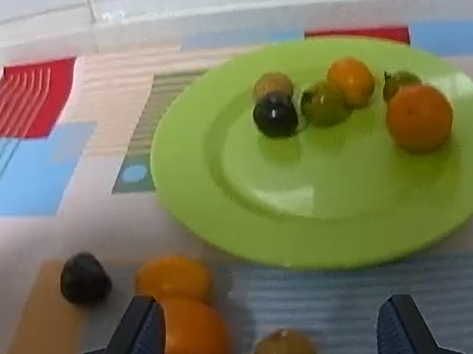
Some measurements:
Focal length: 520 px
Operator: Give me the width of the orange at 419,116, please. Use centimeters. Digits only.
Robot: 4.0
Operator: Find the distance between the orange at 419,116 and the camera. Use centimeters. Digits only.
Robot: 28.8
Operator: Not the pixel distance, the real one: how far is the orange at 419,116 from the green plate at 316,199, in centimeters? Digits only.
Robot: 7.6
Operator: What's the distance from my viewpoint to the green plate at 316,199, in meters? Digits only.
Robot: 0.291
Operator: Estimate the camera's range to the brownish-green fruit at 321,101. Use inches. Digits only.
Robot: 12.8
